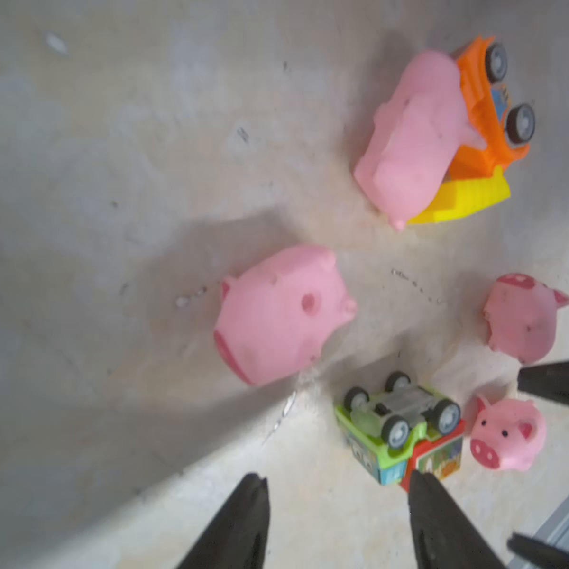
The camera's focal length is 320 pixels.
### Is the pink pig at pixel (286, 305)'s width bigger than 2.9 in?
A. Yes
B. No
B

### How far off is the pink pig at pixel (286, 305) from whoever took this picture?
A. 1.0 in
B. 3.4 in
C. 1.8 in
B

